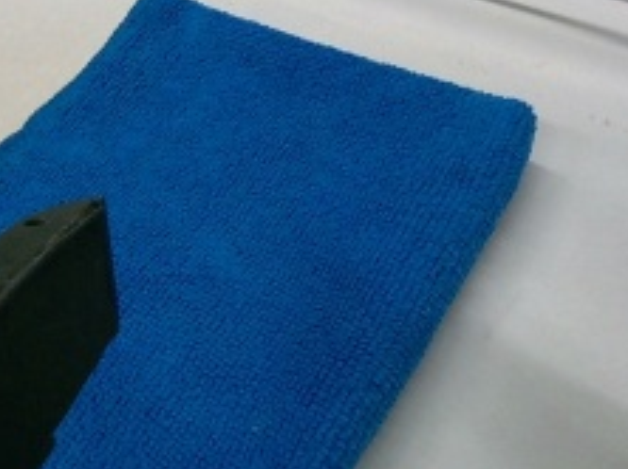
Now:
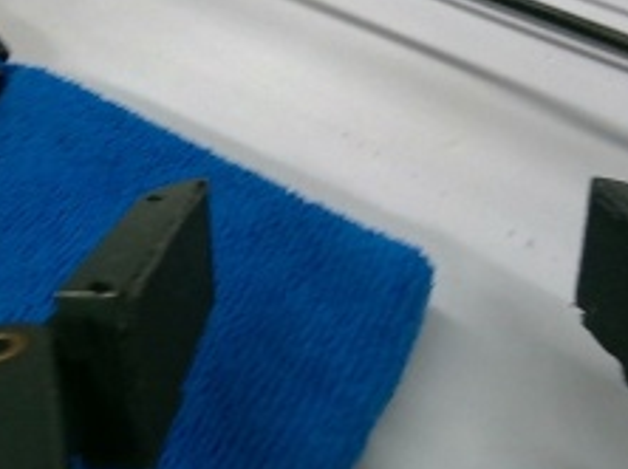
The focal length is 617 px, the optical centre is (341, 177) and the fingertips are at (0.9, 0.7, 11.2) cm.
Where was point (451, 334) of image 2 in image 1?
[550, 179]
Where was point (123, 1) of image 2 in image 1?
out of view
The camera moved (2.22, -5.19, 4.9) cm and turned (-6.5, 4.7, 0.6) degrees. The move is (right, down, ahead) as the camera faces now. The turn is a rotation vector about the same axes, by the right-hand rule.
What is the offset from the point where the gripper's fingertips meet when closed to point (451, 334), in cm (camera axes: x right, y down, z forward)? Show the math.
Match in image 1: (550, 179)
Lens distortion: small
With the camera's turn undone = (550, 179) rotated by (6.5, -4.7, -0.6) degrees = (496, 108)
Parallax in y = 108 − 334 = -226 px
Pixels from centre = 108 − 177 = -69 px
Depth = (focal length × move down − pixels from centre × move ahead) ÷ parallax = (617 × (-5.19) − (-69) × 4.9) ÷ (-226) = (-3202.23 − (-338.1)) ÷ (-226) = -2864.13 ÷ (-226) = 12.7 cm
Right of the camera = (x − centre x) × depth ÷ focal length = (451 − 341) × 12.7 ÷ 617 = 2.3 cm
Down from the camera = (y − centre y) × depth ÷ focal length = (334 − 177) × 12.7 ÷ 617 = 3.2 cm
From the fingertips = (right, down, depth) − fingertips = (2.3, 3.2, 12.7) − (0.9, 0.7, 11.2) = (1.4, 2.5, 1.5) cm
Between the fingers? no
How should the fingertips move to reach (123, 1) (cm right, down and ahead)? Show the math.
Match in image 1: out of view, so can't triangulate
Depth ≈ 19.1 cm
Right of the camera = (x − centre x) × depth ÷ focal length = (123 − 341) × 19.1 ÷ 617 = -6.7 cm
Down from the camera = (y − centre y) × depth ÷ focal length = (1 − 177) × 19.1 ÷ 617 = -5.4 cm
From the fingertips = (right, down, depth) − fingertips = (-6.7, -5.4, 19.1) − (0.9, 0.7, 11.2) = (-7.6, -6.1, 7.9) cm
Between the fingers? no
